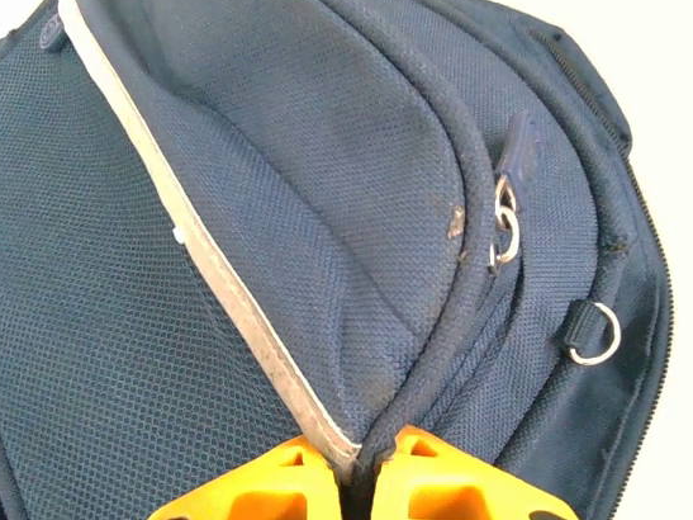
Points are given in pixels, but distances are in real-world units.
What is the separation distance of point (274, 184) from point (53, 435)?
8.2 cm

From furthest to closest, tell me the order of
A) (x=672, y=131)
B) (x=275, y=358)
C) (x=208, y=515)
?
(x=672, y=131)
(x=275, y=358)
(x=208, y=515)

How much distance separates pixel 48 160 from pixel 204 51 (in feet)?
0.216

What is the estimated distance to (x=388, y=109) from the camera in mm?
102

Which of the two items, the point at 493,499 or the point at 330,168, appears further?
the point at 330,168

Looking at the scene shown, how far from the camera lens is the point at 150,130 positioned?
11.1cm

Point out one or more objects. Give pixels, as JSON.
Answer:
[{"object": "pale grey piping", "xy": [202, 264]}, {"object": "steel D-ring", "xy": [594, 334]}, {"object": "metal zip-pull rings", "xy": [506, 225]}]

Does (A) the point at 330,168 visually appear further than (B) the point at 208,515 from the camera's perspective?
Yes

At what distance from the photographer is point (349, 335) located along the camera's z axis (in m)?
0.089

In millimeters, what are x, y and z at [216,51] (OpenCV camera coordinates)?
(-32, -51, 123)

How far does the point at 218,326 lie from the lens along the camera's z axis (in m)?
0.113

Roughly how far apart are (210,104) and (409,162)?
5.4 cm

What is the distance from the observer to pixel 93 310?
128 millimetres

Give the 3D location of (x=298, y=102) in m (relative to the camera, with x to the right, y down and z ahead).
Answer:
(-0.011, -0.035, 0.112)

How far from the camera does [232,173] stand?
108 mm

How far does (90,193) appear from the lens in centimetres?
14.3

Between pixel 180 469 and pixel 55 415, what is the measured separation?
39mm

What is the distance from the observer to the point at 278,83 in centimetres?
11.5
